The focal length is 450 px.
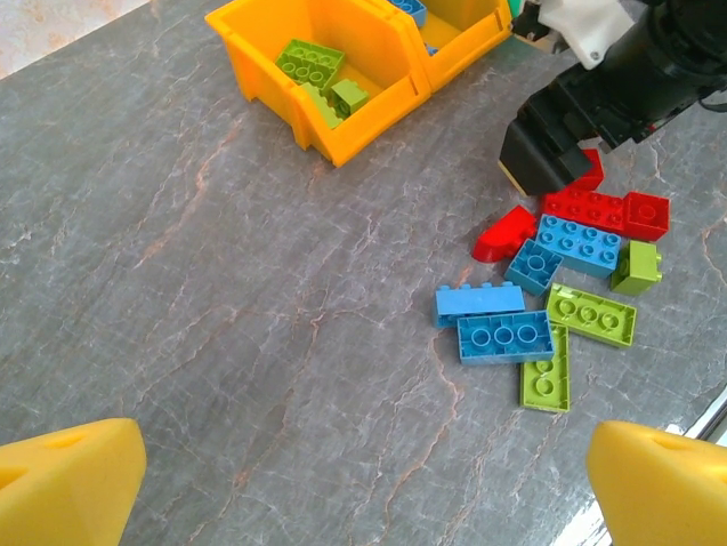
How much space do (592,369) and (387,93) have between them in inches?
11.22

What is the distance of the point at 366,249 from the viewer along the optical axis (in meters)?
0.387

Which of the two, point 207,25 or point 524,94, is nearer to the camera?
point 524,94

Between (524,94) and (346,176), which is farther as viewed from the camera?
(524,94)

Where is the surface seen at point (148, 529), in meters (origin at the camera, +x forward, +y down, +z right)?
(0.302, 0.175, -0.147)

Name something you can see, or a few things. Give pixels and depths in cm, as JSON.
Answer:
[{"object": "red bricks", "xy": [604, 211], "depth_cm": 37.3}, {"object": "orange-yellow bin", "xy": [353, 130], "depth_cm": 39.2}]

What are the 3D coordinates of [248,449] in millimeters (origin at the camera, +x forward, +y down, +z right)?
(322, 127, -83)

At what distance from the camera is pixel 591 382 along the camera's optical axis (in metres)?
0.333

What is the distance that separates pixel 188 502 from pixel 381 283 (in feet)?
0.700

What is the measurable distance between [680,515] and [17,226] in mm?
511

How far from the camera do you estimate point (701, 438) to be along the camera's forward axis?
0.315m

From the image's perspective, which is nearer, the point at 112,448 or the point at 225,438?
the point at 112,448

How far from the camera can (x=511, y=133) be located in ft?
1.056

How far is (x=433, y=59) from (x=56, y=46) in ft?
1.461

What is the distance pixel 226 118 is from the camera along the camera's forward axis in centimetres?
45.8

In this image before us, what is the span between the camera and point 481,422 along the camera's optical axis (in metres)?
0.324

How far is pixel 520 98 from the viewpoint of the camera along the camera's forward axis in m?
0.453

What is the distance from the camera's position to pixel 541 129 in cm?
31.1
